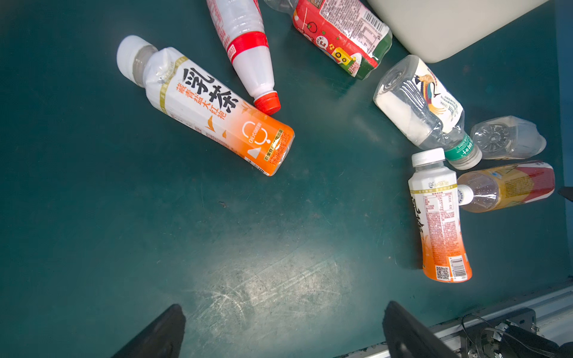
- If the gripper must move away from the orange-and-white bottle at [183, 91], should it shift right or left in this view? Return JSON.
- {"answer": "right"}
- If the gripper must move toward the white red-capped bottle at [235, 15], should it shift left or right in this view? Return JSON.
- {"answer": "left"}
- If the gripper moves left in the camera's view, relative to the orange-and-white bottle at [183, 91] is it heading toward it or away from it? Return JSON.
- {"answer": "toward it"}
